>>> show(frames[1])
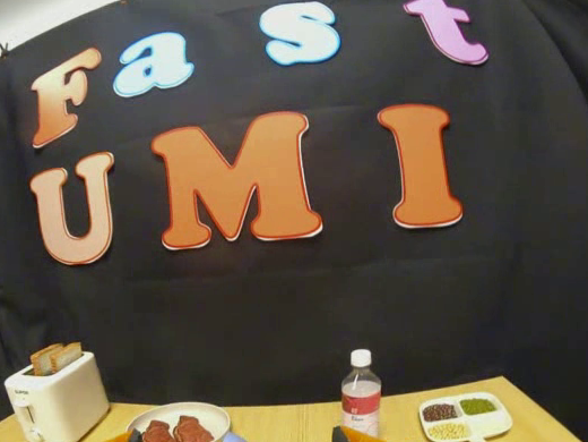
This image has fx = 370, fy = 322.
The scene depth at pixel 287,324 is 742 mm.
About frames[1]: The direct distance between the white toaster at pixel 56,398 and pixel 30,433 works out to 100 mm.
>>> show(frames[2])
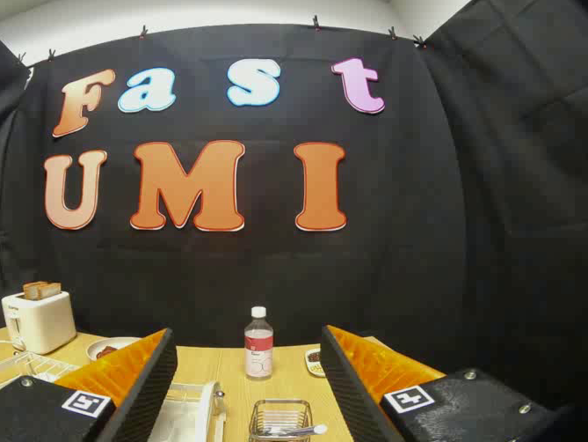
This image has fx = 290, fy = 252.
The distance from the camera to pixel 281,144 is 847 mm.
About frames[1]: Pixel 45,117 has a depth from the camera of 835 mm.
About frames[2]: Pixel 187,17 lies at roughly 906 mm from the camera.
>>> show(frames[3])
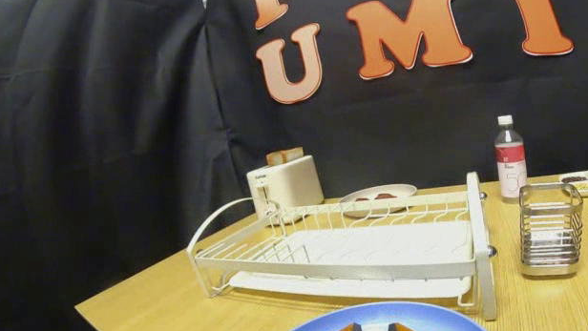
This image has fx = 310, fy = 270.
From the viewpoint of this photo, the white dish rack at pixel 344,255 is 455 mm away.
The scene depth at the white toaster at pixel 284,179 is 741 mm.
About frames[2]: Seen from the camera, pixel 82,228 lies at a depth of 731 mm.
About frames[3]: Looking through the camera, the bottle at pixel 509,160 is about 483 mm away.
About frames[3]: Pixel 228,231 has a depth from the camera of 840 mm.
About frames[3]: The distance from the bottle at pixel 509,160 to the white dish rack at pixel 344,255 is 368 mm.
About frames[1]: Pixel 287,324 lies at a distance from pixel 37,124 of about 914 mm.
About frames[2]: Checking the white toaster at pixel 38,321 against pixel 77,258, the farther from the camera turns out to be pixel 77,258.
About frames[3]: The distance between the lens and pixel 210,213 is 1168 mm.
